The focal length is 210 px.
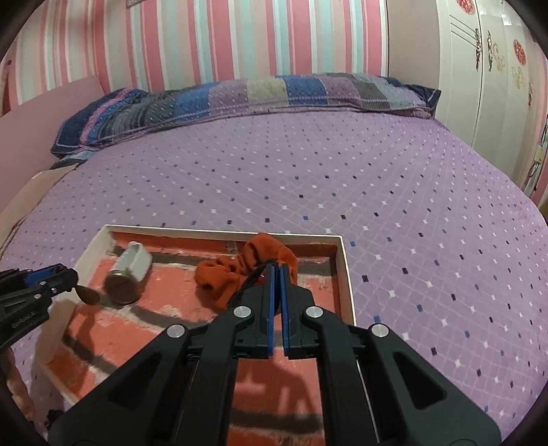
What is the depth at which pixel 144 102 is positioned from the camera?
888 millimetres

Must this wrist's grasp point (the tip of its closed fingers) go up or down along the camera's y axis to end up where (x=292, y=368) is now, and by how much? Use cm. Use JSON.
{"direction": "down", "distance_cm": 8.8}

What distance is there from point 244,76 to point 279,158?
1.175 metres

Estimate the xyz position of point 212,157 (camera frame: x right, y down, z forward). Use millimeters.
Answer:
(-140, -141, 464)

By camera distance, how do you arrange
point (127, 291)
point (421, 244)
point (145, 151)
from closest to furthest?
1. point (127, 291)
2. point (421, 244)
3. point (145, 151)

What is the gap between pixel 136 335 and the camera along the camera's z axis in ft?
0.525

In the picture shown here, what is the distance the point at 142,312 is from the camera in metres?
0.182

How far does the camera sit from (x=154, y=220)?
30.2 cm

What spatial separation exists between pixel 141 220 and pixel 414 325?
0.403 metres

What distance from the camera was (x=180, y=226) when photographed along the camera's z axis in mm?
289

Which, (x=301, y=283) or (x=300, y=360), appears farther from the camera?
(x=301, y=283)

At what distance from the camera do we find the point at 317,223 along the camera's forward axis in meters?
0.281

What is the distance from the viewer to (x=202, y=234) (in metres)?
0.234

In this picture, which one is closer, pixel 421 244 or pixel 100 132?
pixel 421 244

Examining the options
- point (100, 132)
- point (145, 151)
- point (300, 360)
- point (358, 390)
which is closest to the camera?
point (358, 390)

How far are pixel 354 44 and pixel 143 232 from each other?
1.642 meters

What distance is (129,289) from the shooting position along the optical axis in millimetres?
181

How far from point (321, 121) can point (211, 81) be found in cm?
104.1

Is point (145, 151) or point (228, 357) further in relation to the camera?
point (145, 151)

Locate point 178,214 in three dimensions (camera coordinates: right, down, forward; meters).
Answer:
(-0.148, -0.006, 0.309)

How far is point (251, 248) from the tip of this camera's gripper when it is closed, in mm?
70

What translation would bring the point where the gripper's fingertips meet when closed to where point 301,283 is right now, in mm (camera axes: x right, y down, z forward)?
(28, 31, 80)

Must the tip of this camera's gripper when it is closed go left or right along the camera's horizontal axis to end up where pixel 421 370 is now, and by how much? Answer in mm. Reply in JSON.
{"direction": "right", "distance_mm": 45}

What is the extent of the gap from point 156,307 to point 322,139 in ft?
1.679

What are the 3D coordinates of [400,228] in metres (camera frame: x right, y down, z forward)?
(0.179, 0.014, 0.258)

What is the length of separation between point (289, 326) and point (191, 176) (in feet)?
1.278

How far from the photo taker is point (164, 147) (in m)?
0.598
